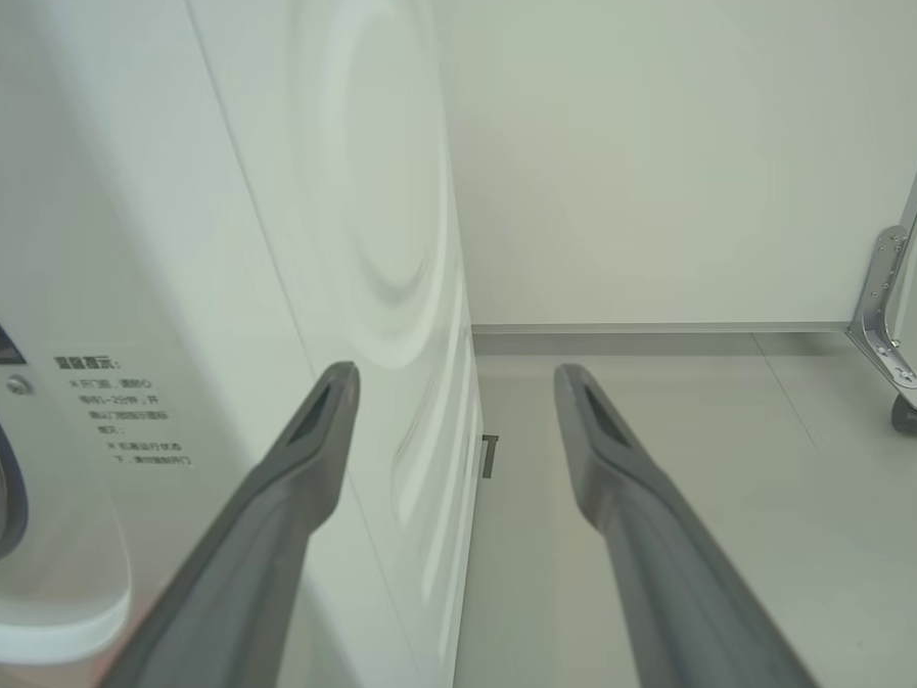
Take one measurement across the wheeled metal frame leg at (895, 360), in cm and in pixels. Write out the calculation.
Real span ≈ 26.1 cm
Edge pixels: (872, 256), (911, 433)
Span in the image = √((911 - 872)² + (433 - 256)²) = 181 px
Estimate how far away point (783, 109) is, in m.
0.613
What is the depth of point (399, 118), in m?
0.366
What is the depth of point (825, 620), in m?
0.487
